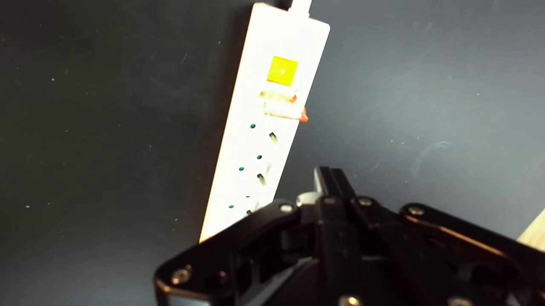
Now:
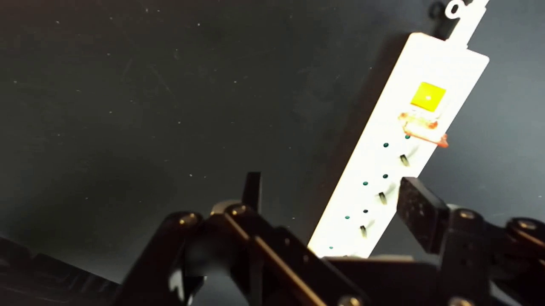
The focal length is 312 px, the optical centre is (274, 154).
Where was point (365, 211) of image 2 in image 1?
[247, 196]
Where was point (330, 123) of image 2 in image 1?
[191, 112]
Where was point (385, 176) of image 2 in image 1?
[259, 157]
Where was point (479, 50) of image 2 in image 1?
[320, 18]
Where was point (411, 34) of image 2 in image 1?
[254, 4]
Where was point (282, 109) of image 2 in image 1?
[129, 105]
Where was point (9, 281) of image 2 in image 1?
out of view
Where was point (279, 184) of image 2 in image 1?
[149, 189]
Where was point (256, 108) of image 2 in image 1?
[94, 108]
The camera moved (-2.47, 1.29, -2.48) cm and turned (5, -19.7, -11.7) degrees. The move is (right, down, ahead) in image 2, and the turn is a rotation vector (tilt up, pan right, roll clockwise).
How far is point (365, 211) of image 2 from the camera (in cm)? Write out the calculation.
In image 1: (247, 196)
Lens distortion: small
With the camera's turn undone = (247, 196) rotated by (-5, 19.7, 11.7) degrees = (344, 230)
Disparity in x = 344 - 365 = -21 px
Pixels from centre = 344 - 274 = 70 px
Depth = (focal length * move right - pixels from centre * move ahead) / disparity = (312 * (-2.47) - 70 * (-2.48)) / (-21) = (-770.64 - (-173.6)) / (-21) = -597.04 / (-21) = 28.4 cm
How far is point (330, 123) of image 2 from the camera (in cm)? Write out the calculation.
In image 1: (191, 112)
Lens distortion: small
With the camera's turn undone = (191, 112) rotated by (-5, 19.7, 11.7) degrees = (307, 136)
Disparity in x = 307 - 330 = -23 px
Pixels from centre = 307 - 274 = 33 px
Depth = (focal length * move right - pixels from centre * move ahead) / disparity = (312 * (-2.47) - 33 * (-2.48)) / (-23) = (-770.64 - (-81.84)) / (-23) = -688.8 / (-23) = 29.9 cm
